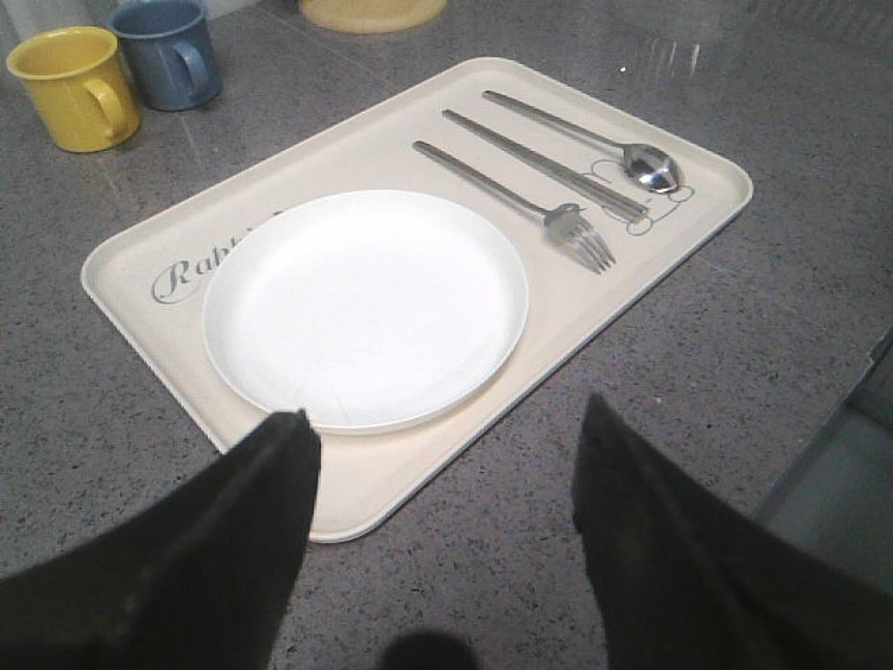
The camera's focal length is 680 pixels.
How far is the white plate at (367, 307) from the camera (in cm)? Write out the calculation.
Real span ≈ 18.1 cm
Opposite edges: (204, 311), (526, 311)
Span in the image = 526 − 204 = 322 px
Distance from the camera = focal length × real span / span in the image = 680 × 18.1 / 322 = 38.2 cm
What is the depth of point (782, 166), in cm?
49.4
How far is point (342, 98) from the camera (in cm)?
57.4
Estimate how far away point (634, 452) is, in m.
0.10
